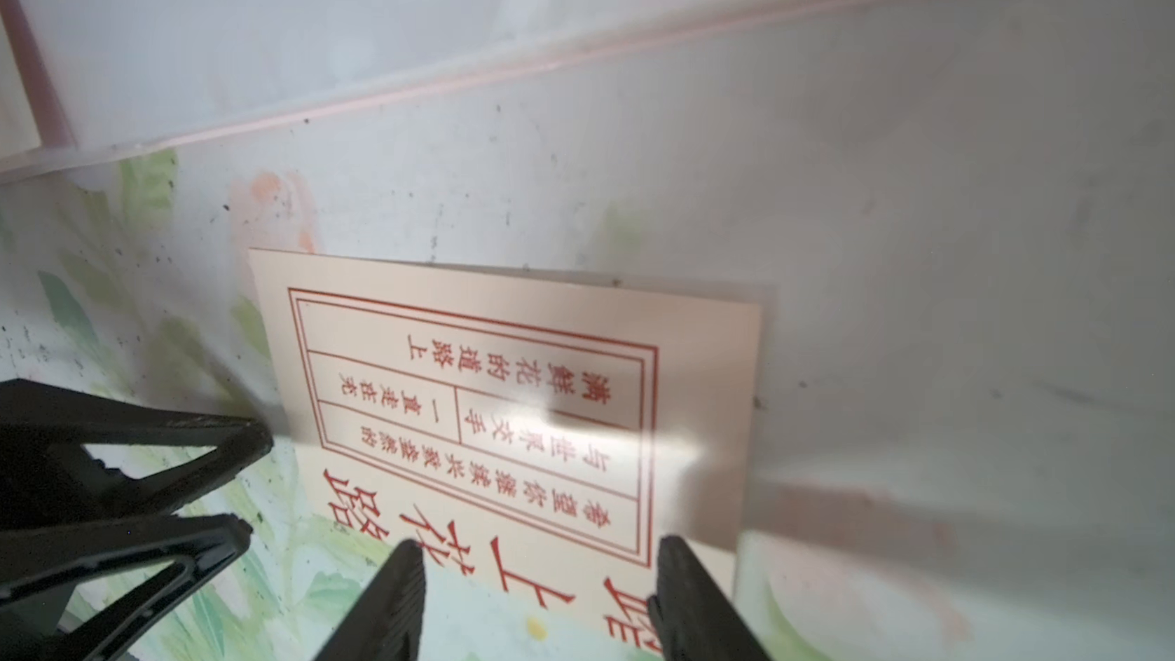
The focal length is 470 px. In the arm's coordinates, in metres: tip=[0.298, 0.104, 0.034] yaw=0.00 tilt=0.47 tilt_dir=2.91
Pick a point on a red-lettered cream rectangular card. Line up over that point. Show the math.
Red-lettered cream rectangular card: at (520, 423)
Where the gripper would land: (587, 475)
Error right in the image ≈ -0.019 m
Error up in the image ≈ 0.009 m
Image right, in the arm's axes = (cos(yaw), sin(yaw)) = (cos(0.00), sin(0.00)) = (1.000, 0.000)
Image up, in the arm's axes = (-sin(yaw), cos(yaw)) = (0.000, 1.000)
Move = error right · image right + error up · image up = -0.019 · (1.000, 0.000) + 0.009 · (0.000, 1.000) = (-0.019, 0.009) m
Goal = tip + move = (0.298, 0.104) + (-0.019, 0.009) = (0.279, 0.113) m
Length of the move = √((-0.019)² + 0.009²) = 0.021 m
Already lined up (within 0.02 m)? 0.021 ≥ 0.02, so no
